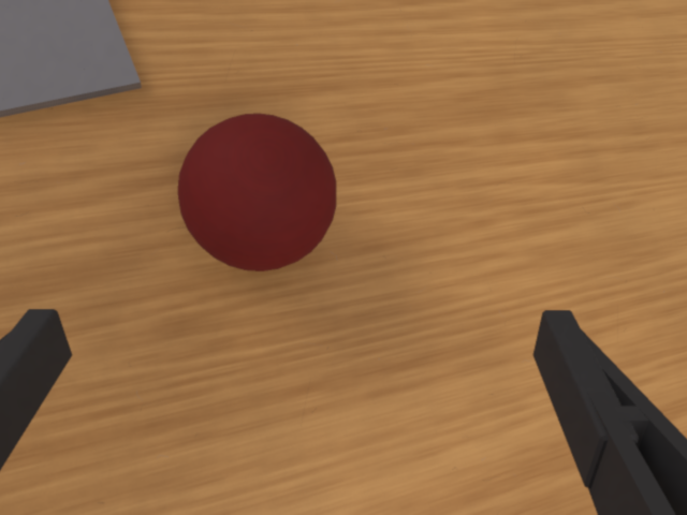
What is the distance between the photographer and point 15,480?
0.22 m

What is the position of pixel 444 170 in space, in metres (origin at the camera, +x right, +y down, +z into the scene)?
(0.056, -0.048, 0.312)

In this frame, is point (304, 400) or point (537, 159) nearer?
point (304, 400)

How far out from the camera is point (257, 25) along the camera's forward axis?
313mm

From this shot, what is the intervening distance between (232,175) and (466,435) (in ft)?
0.53

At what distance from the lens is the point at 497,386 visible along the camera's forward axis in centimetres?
27.9

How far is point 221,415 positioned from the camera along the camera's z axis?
0.25 meters

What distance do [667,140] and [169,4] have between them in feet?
1.02

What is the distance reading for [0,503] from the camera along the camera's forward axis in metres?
0.22

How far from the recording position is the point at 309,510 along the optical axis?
0.792 ft

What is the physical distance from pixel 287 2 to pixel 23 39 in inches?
5.32

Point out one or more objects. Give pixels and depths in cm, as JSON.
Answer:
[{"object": "ball", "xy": [257, 192], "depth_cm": 21.3}, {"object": "tile", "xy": [16, 55], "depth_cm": 27.1}]

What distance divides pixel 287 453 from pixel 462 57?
245mm

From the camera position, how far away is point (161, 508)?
22.9 centimetres

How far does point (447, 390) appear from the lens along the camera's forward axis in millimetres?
272

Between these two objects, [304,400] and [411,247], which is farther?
[411,247]

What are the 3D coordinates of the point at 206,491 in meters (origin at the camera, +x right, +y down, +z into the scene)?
(-0.056, 0.096, 0.235)
